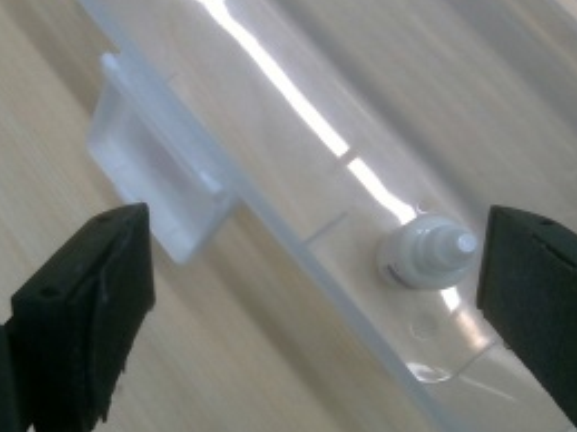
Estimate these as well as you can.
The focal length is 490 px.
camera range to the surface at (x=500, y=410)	9 in
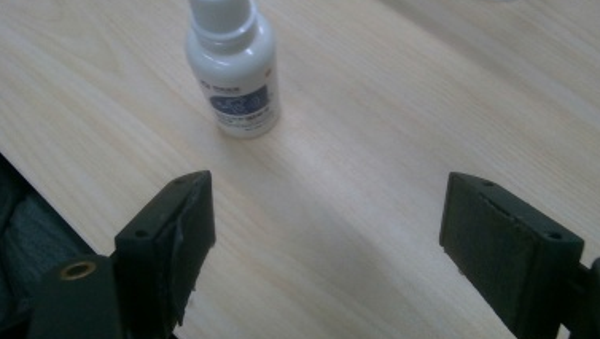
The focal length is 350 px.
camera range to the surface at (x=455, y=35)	7 in
